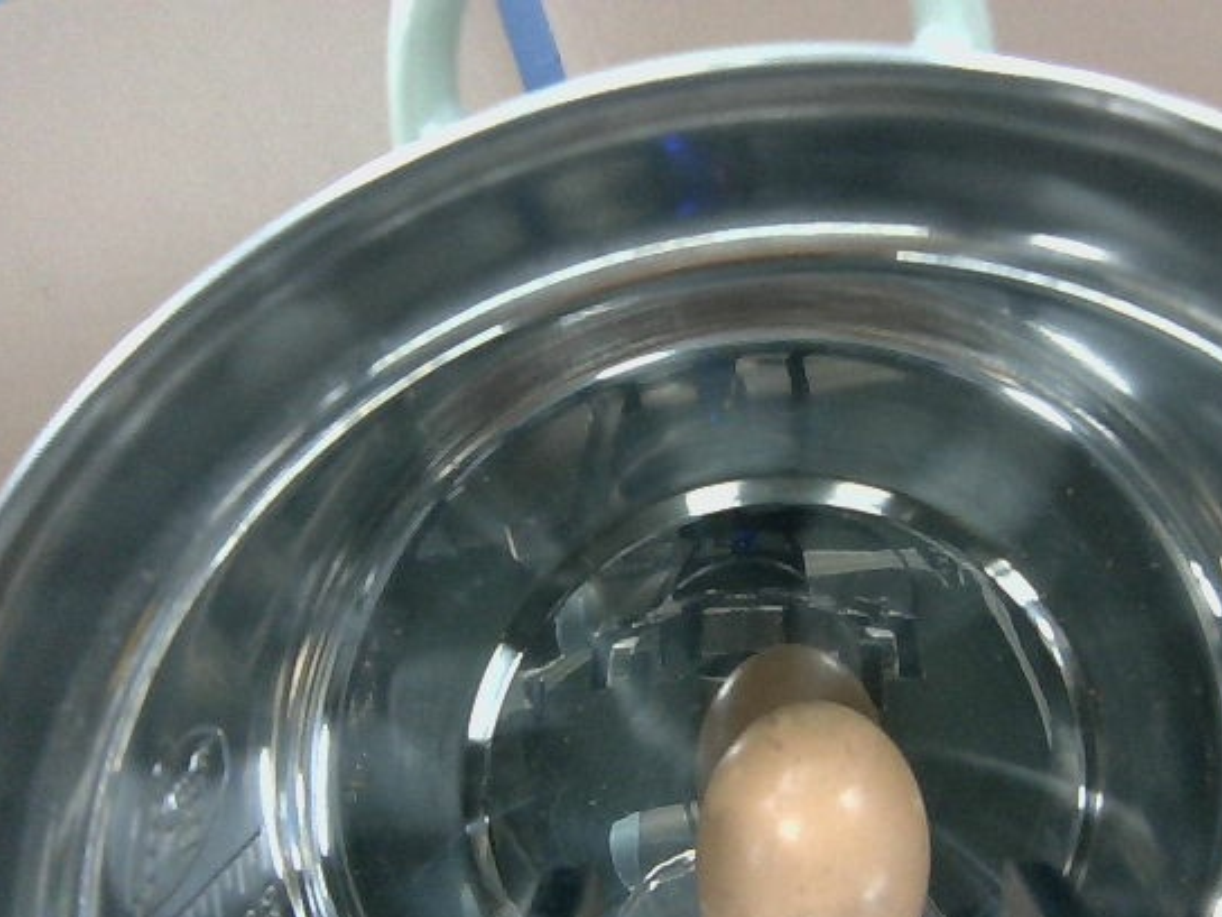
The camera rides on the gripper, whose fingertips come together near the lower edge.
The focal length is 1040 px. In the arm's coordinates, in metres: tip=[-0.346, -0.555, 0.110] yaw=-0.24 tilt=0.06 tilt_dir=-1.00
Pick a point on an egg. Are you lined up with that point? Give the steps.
Egg: at (812, 841)
Spot straight below the gripper: (787, 873)
Gap right in the picture ≈ 0.004 m
Gap up in the picture ≈ 0.004 m
Picture right, in the arm's axes = (cos(yaw), sin(yaw)) = (cos(-0.24), sin(-0.24)) = (0.971, -0.238)
Picture up, in the arm's axes = (-sin(yaw), cos(yaw)) = (0.238, 0.971)
Move = gap right * picture right + gap up * picture up = 0.004 * (0.971, -0.238) + 0.004 * (0.238, 0.971) = (0.005, 0.003) m
Goal = tip + move = (-0.346, -0.555) + (0.005, 0.003) = (-0.341, -0.552) m
Length of the move = sqrt(0.005^2 + 0.003^2) = 0.006 m
Lined up (within 0.02 m)? 0.006 < 0.02, so yes
